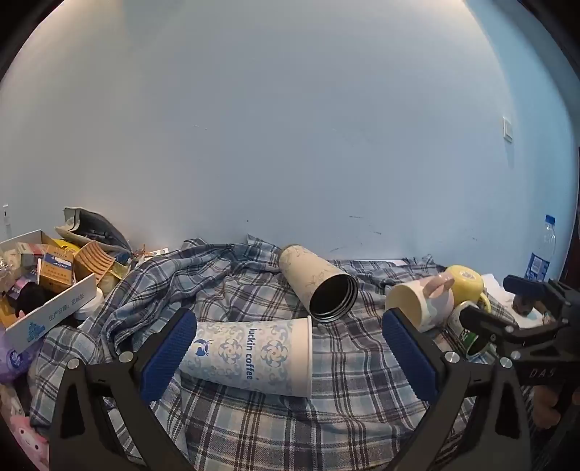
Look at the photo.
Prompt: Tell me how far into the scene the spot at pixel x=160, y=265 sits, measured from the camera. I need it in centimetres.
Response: 29.9 centimetres

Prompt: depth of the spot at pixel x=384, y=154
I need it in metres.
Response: 0.463 metres

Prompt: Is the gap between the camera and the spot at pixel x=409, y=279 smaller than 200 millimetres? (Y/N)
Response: N

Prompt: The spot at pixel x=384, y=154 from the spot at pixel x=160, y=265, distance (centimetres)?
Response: 51.5 centimetres

